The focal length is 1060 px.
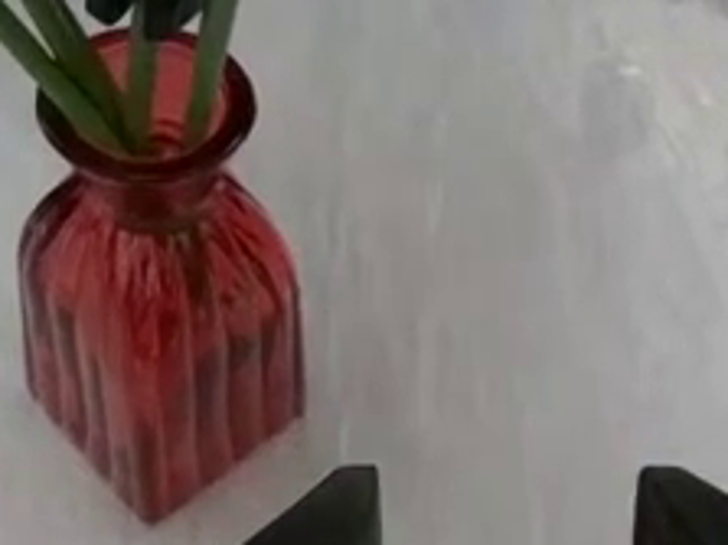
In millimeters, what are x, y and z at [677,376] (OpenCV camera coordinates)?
(91, 30, 301)

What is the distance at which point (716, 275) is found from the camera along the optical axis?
0.33 metres

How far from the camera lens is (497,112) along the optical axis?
351 millimetres

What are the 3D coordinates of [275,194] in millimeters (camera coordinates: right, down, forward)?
(-26, -23, 319)

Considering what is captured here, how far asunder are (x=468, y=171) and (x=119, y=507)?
151 mm

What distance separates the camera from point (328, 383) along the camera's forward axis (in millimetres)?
283

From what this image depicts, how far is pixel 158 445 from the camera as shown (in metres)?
0.23

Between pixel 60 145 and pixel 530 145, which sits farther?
pixel 530 145

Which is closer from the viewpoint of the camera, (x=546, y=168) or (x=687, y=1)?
(x=546, y=168)

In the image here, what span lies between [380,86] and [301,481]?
0.469 ft

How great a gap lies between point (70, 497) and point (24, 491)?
1.1 cm

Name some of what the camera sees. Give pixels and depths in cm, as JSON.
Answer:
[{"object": "red ribbed vase", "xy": [158, 360], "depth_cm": 21.1}]

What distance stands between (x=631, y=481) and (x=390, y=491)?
66 millimetres

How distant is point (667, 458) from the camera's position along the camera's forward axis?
0.28 m

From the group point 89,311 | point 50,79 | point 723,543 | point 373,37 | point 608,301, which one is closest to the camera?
point 723,543

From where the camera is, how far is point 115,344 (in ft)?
0.69

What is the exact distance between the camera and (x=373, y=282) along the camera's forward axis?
0.30 metres

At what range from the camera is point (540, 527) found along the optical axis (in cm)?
26.8
